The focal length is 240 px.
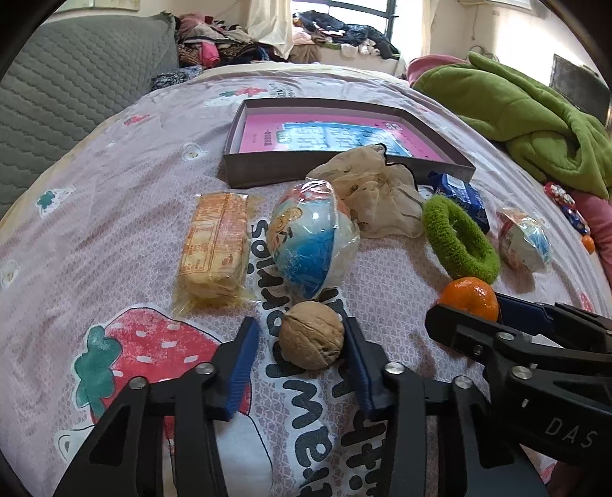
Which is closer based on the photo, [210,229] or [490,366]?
[490,366]

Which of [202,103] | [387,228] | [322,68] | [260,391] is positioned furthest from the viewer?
[322,68]

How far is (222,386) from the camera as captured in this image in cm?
7.1

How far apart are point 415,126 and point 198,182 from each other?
0.366m

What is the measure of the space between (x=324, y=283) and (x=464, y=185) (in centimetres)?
19.6

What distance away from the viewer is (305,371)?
106mm

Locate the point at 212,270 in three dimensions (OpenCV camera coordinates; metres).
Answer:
(-0.047, 0.005, 0.119)

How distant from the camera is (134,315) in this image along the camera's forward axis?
0.371ft

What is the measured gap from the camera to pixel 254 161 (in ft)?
0.644

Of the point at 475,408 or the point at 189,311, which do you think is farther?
the point at 189,311

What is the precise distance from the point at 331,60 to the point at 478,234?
2832 millimetres

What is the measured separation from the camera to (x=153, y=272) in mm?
134

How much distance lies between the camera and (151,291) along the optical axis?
4.95 inches

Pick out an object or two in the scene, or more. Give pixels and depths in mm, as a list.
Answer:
- box (280, 168): 205 mm
- walnut (311, 335): 97 mm

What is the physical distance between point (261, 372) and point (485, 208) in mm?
289

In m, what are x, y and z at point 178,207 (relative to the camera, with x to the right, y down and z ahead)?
(-0.103, -0.045, 0.174)

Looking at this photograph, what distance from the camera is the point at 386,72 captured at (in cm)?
201.8

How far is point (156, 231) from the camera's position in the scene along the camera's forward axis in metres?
0.157
